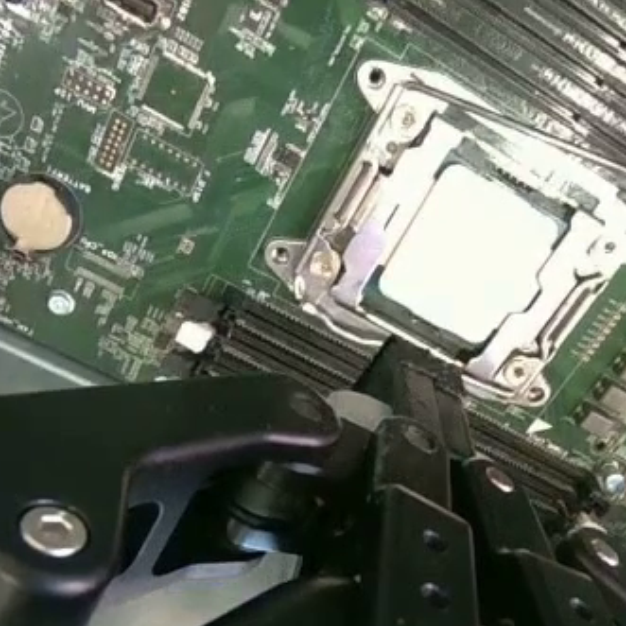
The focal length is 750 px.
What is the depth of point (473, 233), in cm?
21.5
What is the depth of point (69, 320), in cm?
23.5
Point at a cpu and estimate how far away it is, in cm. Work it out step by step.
Pixel: (468, 258)
Edge pixels: (431, 323), (515, 191)
Size in pixels = √((515 − 431)² + (323 − 191)²) = 156 px
Physical size ≈ 4.5 cm
Depth = focal length × physical size ÷ size in pixels = 750 × 4.5 ÷ 156 = 21.6 cm
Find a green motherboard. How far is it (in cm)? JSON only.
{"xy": [135, 93], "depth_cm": 20.4}
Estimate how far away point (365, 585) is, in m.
0.087
